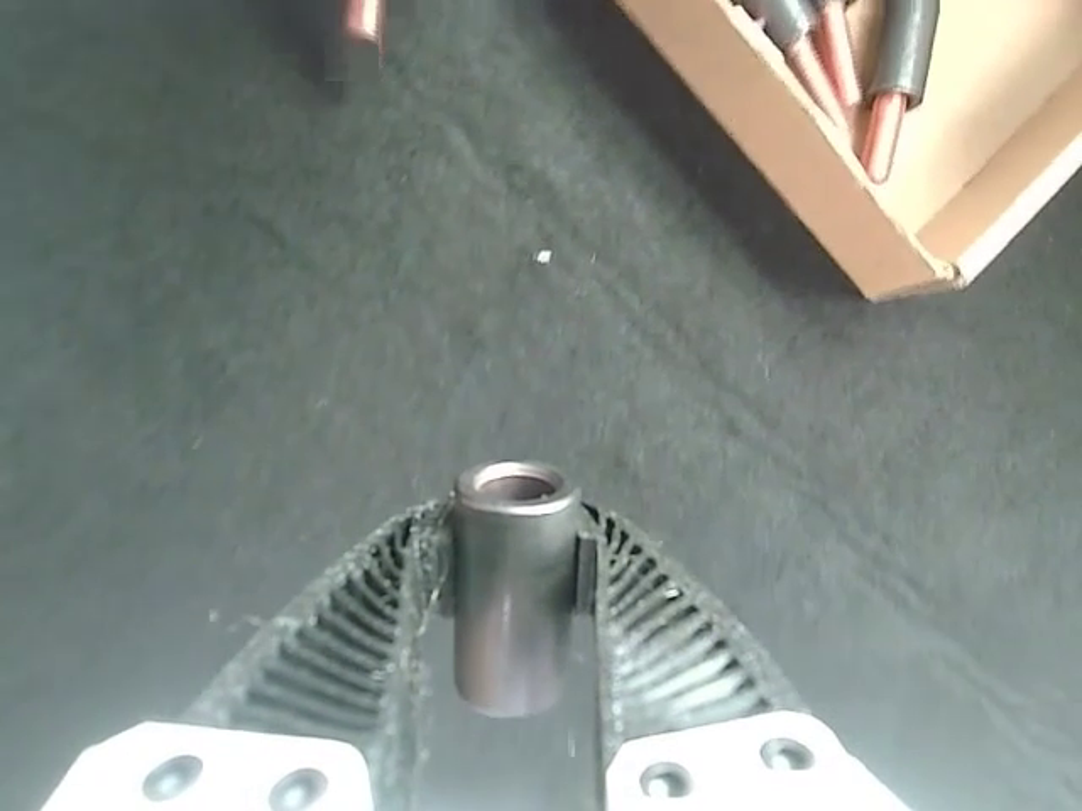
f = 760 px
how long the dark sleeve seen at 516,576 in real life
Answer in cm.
4.2
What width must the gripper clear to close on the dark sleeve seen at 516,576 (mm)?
20
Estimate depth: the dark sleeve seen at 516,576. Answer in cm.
11.7
